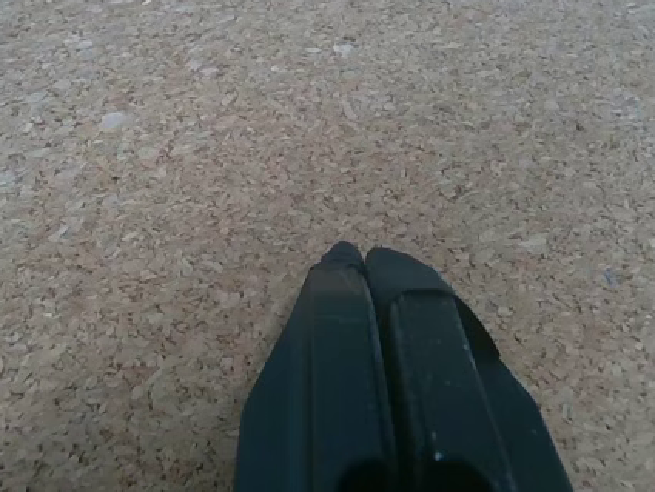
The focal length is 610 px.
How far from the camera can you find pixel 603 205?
0.12 m

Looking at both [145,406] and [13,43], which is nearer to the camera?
[145,406]

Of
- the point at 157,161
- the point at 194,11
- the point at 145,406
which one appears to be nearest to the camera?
the point at 145,406

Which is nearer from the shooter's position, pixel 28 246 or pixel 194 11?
pixel 28 246

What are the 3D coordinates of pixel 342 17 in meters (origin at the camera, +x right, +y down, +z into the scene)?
(0.004, -0.055, 0.142)

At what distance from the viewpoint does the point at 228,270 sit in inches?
4.14

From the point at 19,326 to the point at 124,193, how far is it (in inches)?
1.16

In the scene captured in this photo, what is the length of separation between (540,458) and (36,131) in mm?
105

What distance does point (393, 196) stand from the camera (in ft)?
0.38

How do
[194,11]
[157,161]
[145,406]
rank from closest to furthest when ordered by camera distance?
[145,406], [157,161], [194,11]

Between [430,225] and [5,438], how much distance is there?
0.08 m

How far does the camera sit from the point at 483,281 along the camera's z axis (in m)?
0.11

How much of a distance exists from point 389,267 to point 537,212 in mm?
44

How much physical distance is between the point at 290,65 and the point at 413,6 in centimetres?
3.8

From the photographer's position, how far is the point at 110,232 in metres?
0.11

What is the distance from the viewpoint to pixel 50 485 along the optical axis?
86mm

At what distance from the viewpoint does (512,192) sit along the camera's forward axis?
0.393 ft

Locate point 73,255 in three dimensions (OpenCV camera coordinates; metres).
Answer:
(-0.044, 0.002, 0.104)

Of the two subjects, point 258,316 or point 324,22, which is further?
point 324,22

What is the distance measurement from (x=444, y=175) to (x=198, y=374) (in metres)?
0.06

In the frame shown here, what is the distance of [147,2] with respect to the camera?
0.456ft

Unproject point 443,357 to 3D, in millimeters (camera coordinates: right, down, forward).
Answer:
(13, 12, 68)

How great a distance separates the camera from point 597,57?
144 millimetres
